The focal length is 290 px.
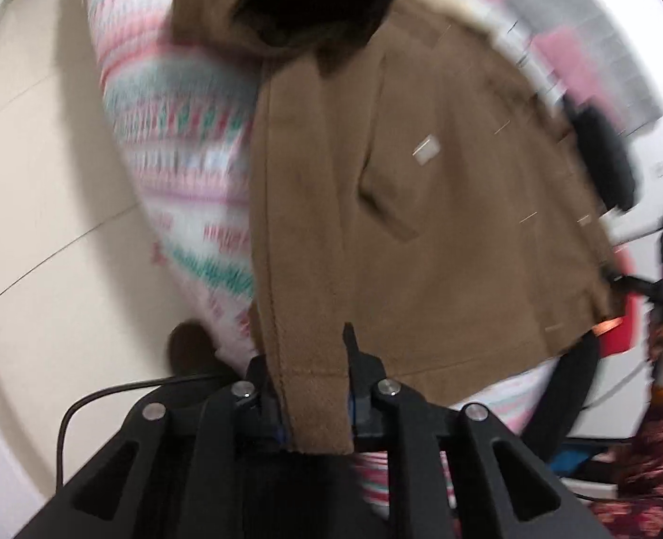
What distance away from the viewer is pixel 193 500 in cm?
3.8

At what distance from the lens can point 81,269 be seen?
48.4 cm

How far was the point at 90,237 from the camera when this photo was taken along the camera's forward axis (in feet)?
1.640

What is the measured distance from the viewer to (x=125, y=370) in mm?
498

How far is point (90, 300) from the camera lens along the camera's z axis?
0.489 metres

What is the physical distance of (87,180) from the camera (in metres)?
0.501

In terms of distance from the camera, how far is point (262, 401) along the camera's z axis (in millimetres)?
78

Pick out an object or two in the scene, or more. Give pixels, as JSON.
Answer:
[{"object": "pale fur collar", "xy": [449, 4]}, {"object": "brown corduroy jacket", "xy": [420, 199]}, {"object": "dark shoe", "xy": [190, 345]}]

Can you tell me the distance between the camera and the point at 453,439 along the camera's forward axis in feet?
0.222
